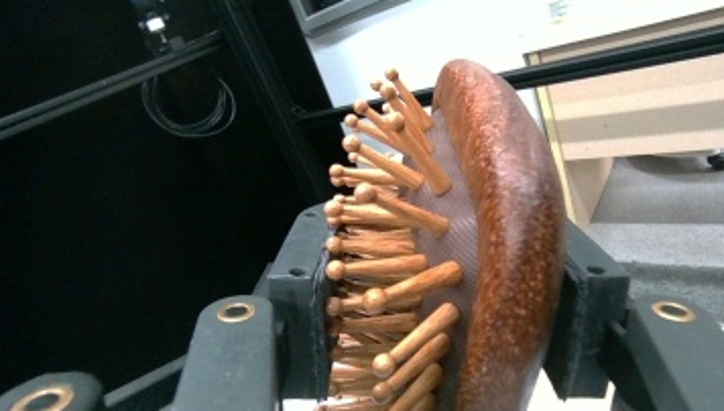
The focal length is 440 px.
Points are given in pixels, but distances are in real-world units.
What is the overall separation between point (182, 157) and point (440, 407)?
1418mm

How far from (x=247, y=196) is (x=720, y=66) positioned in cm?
136.1

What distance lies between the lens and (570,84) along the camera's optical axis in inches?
46.70

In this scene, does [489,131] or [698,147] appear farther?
[698,147]

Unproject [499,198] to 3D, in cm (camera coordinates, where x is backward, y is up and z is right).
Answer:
(-6.7, 0.1, 2.1)

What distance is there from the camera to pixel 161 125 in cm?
132.6

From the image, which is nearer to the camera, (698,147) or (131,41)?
(698,147)

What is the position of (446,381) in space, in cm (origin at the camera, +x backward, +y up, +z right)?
(-8.1, -3.3, 1.6)

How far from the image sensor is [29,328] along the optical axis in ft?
3.648

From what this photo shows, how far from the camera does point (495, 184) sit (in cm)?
6.9

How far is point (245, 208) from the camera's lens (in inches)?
59.63

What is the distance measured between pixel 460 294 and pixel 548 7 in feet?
4.116

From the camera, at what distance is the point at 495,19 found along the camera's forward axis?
116.4 cm

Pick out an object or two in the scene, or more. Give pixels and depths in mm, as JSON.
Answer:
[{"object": "hairbrush", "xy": [487, 241], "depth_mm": 68}]

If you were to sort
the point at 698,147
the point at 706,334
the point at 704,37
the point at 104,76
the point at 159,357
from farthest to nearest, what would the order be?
the point at 159,357 > the point at 104,76 > the point at 698,147 > the point at 704,37 > the point at 706,334

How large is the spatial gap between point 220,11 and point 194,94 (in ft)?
0.861

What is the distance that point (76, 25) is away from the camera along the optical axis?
1159 millimetres

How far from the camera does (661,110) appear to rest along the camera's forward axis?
1.094 meters
